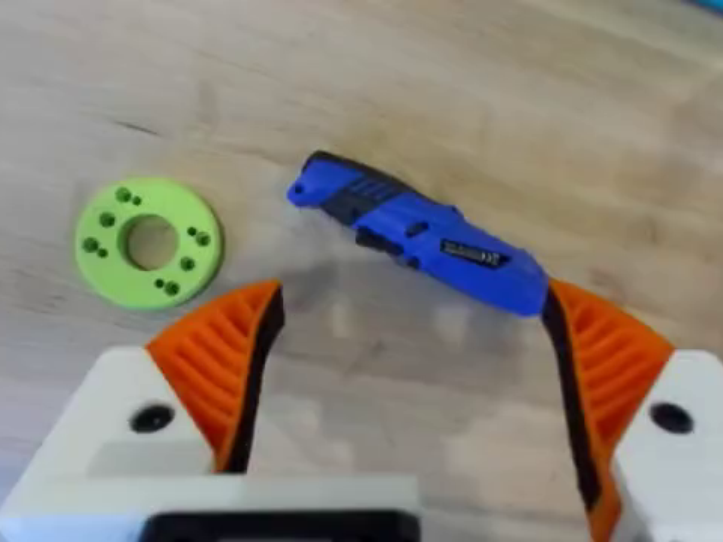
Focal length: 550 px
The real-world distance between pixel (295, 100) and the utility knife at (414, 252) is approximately 146 mm.
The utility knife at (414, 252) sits 370 mm from the camera.
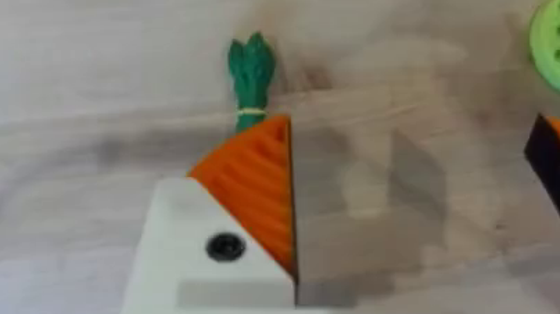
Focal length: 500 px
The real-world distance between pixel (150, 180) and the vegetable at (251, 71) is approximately 104 mm.
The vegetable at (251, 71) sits 359 mm from the camera.
